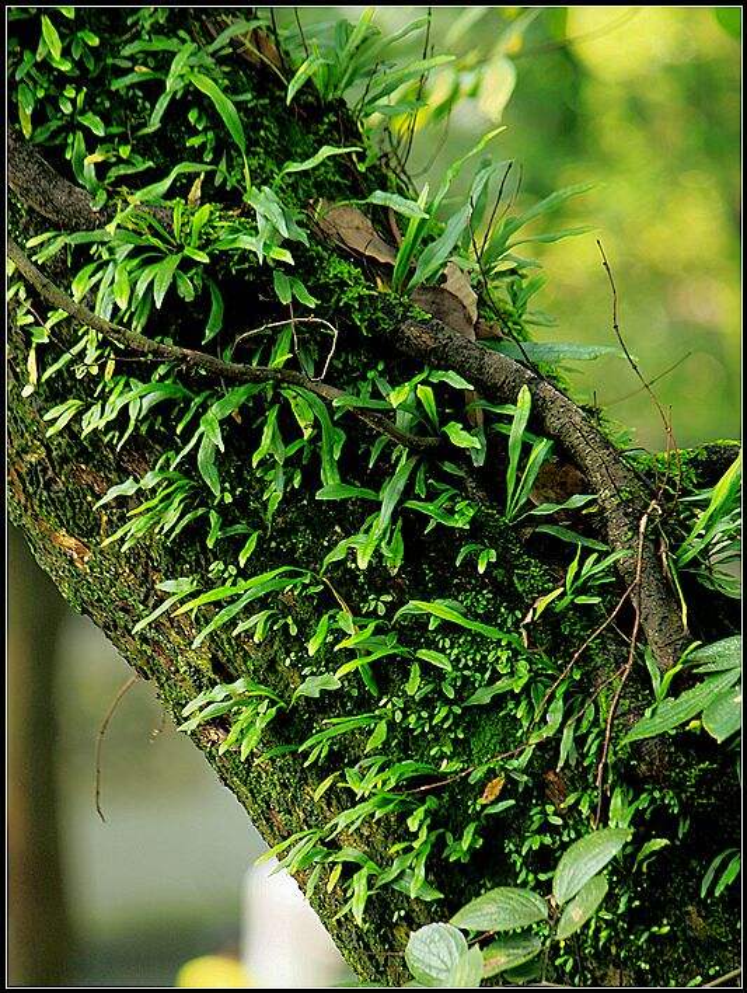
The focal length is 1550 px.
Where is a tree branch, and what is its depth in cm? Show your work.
Pixel: (440, 355)
Edge pixels: (14, 187), (687, 636)
Span in pixels = sqrt((687 - 14)^2 + (636 - 187)^2) = 809 px
Physical span ≈ 60.6 cm
Depth = focal length * physical span / span in pixels = 1550 * 60.6 / 809 = 116.1 cm
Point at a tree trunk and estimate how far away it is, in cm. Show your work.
Pixel: (422, 577)
Edge pixels: (44, 149), (681, 976)
Span in pixels = sqrt((681 - 44)^2 + (976 - 149)^2) = 1044 px
Physical span ≈ 78.5 cm
Depth = focal length * physical span / span in pixels = 1550 * 78.5 / 1044 = 116.5 cm
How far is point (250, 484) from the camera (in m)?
1.19
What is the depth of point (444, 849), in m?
1.13
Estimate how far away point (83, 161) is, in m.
1.23
